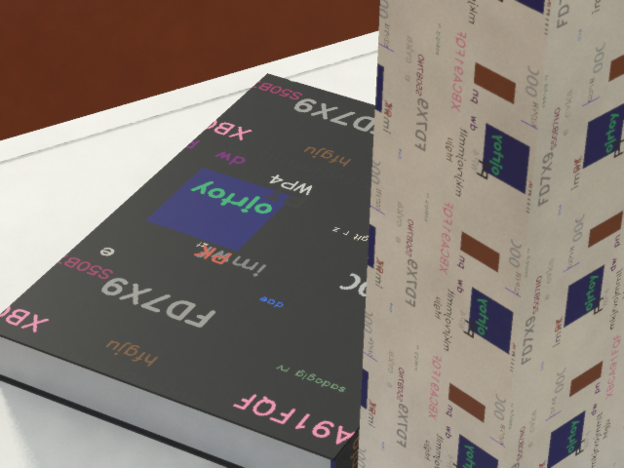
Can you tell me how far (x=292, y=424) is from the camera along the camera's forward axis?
2.169 feet

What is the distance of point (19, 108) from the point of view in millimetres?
1487

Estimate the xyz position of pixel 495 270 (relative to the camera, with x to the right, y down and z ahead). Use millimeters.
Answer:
(50, 10, 549)

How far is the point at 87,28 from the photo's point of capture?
149.1 centimetres

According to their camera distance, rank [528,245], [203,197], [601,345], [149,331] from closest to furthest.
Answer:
[528,245]
[601,345]
[149,331]
[203,197]

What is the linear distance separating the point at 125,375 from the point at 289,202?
11.8 centimetres

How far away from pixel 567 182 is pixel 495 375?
6.3 centimetres

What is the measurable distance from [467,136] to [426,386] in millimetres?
90

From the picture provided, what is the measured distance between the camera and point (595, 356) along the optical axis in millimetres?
589

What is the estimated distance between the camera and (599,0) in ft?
1.67

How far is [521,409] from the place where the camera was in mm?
573

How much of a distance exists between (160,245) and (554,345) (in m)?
0.21

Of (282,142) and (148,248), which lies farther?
(282,142)

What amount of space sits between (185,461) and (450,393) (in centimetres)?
12.6

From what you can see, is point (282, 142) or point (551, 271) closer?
point (551, 271)

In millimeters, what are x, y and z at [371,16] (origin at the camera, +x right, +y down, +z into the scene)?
(49, -180, 1677)

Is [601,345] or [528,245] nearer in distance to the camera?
[528,245]

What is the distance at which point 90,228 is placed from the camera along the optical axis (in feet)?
2.58

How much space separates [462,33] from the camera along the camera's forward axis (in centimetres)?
52.2

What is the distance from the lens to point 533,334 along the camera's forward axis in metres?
0.56

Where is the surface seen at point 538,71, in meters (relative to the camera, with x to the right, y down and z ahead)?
(0.056, -0.040, 0.507)

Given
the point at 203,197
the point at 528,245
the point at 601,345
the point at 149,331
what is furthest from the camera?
the point at 203,197

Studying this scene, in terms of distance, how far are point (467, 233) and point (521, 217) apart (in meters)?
0.02
